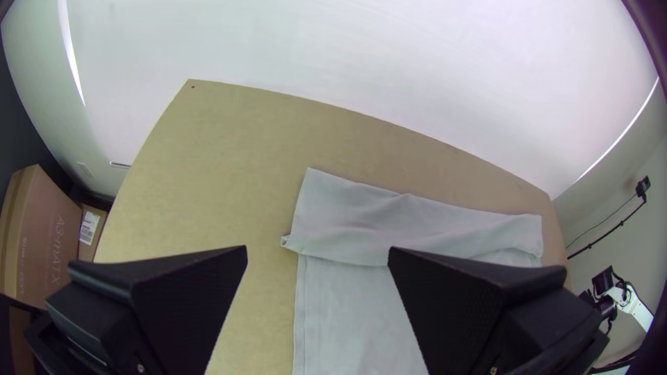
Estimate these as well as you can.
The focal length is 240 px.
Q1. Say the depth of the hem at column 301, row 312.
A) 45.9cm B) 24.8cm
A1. B

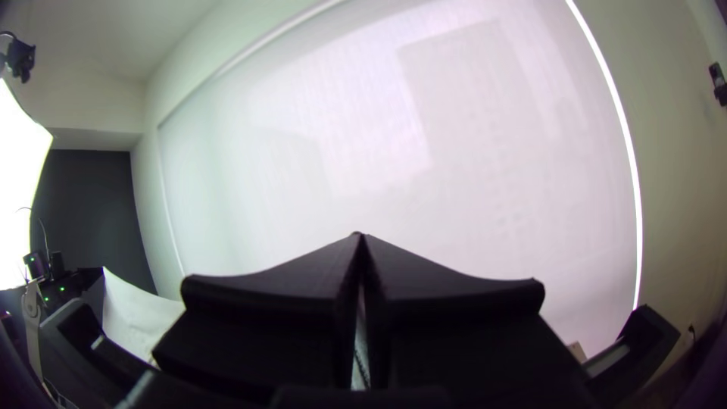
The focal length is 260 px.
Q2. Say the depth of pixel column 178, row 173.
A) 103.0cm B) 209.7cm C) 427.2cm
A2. A

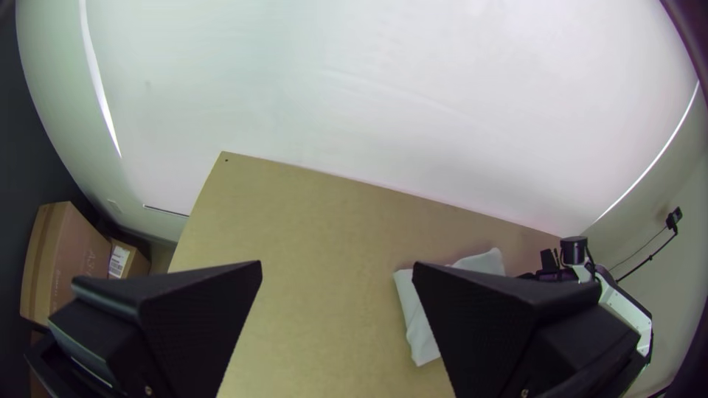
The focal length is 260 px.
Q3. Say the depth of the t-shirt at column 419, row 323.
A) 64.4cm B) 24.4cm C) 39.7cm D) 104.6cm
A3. C

